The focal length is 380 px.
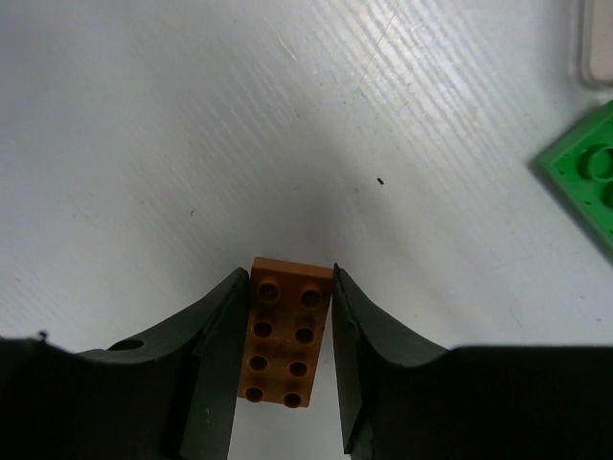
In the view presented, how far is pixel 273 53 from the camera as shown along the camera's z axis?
0.468 feet

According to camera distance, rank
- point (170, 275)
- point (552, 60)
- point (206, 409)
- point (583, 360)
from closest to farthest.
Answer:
point (583, 360) → point (206, 409) → point (552, 60) → point (170, 275)

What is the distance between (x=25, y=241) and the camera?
18.0 centimetres

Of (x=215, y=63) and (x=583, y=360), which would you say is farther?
(x=215, y=63)

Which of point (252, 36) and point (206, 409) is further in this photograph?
point (252, 36)

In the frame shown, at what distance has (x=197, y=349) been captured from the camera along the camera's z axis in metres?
0.08

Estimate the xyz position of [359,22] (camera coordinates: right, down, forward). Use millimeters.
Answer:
(19, -78, 137)

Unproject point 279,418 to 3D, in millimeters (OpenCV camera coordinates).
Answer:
(-15, 98, 200)

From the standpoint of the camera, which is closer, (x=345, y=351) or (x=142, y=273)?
(x=345, y=351)

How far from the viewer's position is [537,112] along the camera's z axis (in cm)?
14.1

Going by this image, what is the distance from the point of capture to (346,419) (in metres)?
0.10

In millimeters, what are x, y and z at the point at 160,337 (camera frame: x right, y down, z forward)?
(-31, 22, 80)

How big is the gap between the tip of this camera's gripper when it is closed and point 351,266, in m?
0.03

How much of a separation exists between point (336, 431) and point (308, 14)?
0.645 feet

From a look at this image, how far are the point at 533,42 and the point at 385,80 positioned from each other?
0.05 m

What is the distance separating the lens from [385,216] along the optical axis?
0.16m

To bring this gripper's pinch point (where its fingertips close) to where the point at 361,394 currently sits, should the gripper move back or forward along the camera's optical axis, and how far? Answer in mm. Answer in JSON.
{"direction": "back", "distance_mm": 80}

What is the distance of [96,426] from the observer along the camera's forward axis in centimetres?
4.5

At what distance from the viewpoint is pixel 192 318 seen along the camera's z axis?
92mm

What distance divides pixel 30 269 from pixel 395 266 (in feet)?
0.58

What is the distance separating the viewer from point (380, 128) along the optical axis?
0.486 feet

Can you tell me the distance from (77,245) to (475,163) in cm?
18.3

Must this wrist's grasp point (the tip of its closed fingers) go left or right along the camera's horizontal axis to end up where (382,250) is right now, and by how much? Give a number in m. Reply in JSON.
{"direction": "right", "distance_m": 0.039}

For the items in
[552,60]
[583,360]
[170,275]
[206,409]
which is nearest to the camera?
[583,360]

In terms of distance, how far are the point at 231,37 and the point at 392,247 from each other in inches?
4.19

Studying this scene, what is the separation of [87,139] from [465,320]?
0.610ft

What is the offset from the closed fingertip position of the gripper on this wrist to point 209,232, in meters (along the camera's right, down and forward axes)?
(-0.038, -0.018, 0.020)
